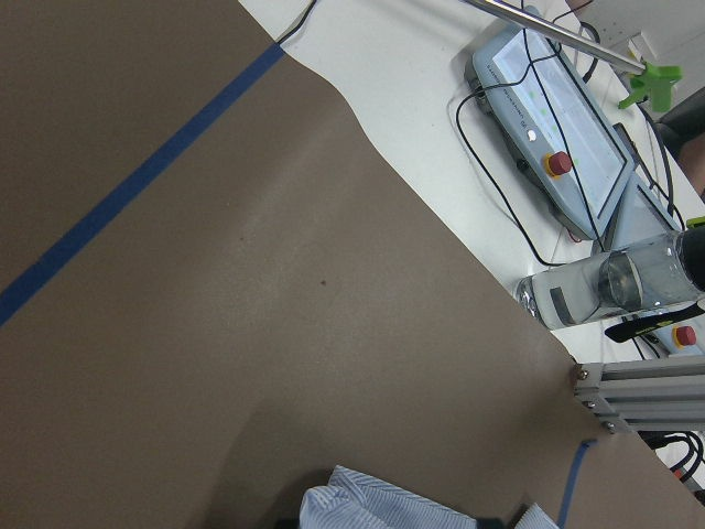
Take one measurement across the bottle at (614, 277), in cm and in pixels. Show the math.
Actual size ≈ 6.4 cm
Opposite edges: (607, 252), (625, 314)
Size in pixels = √((625 - 607)² + (314 - 252)²) = 65 px
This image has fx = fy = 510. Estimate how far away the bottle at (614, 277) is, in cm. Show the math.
Distance = focal length · actual size / size in pixels = 510 · 6.4 / 65 = 50.2 cm
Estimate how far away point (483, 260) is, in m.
0.589
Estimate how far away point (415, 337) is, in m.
0.362
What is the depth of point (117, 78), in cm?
28.0
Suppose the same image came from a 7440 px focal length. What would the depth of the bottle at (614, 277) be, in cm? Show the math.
Distance = focal length · actual size / size in pixels = 7440 · 6.4 / 65 = 732.6 cm
